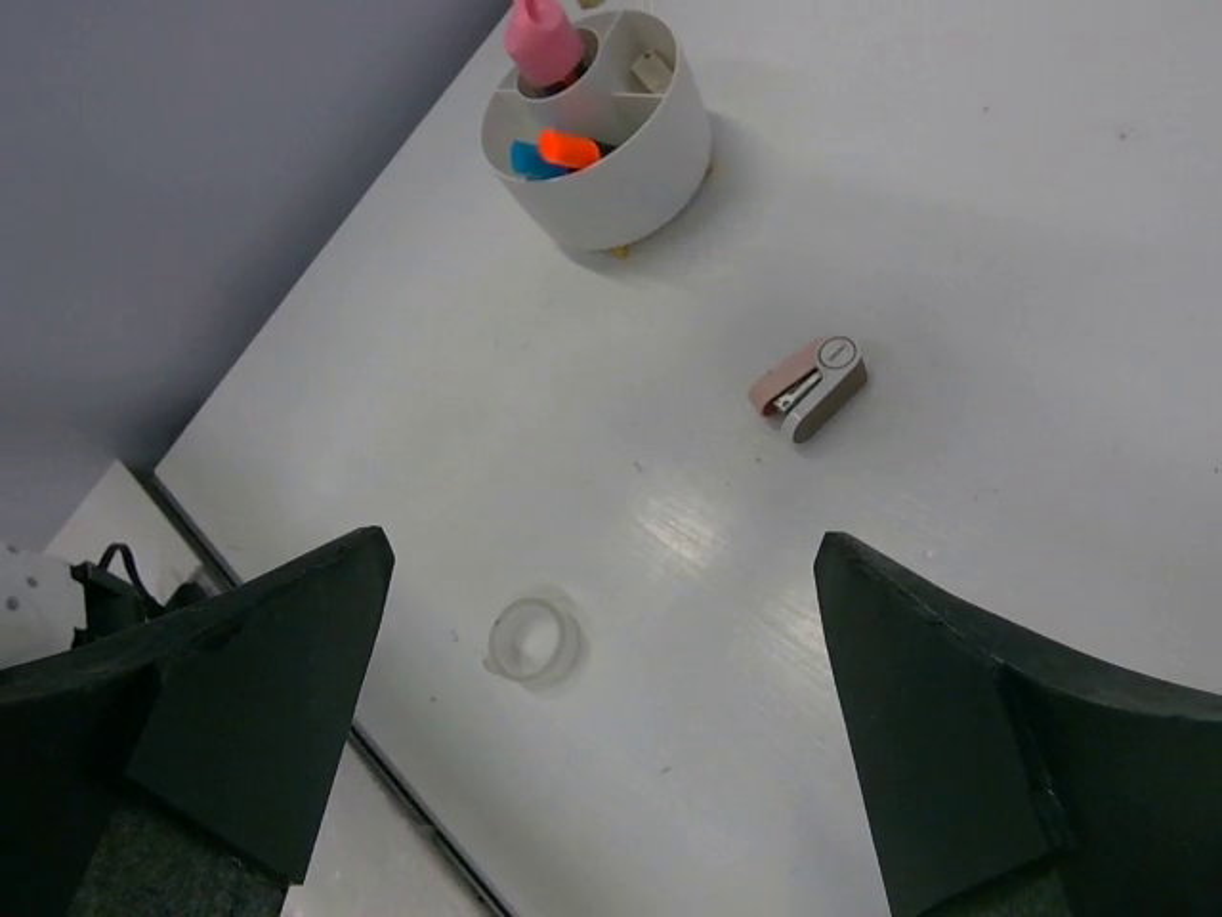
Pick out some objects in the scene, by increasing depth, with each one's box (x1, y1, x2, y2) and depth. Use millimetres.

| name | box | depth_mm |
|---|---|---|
| pink and gray stapler | [748, 336, 867, 443] | 423 |
| pink bottle | [506, 0, 584, 90] | 438 |
| orange marker | [538, 128, 615, 170] | 451 |
| blue marker | [510, 139, 571, 180] | 463 |
| white desk organizer | [481, 11, 712, 250] | 473 |
| white eraser | [632, 50, 672, 94] | 521 |

